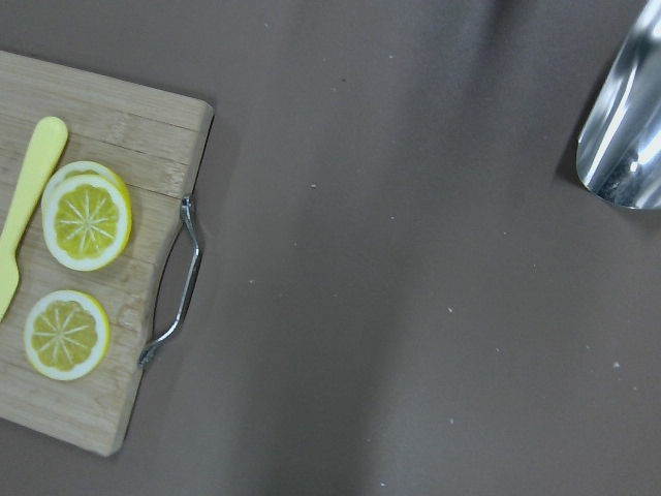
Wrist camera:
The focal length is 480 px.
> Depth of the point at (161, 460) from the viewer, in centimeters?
32.2cm.
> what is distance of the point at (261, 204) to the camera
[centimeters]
31.6cm.
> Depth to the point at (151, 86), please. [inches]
12.8in.
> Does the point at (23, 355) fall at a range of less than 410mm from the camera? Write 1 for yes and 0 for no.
1
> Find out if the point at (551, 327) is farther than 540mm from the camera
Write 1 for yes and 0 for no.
0
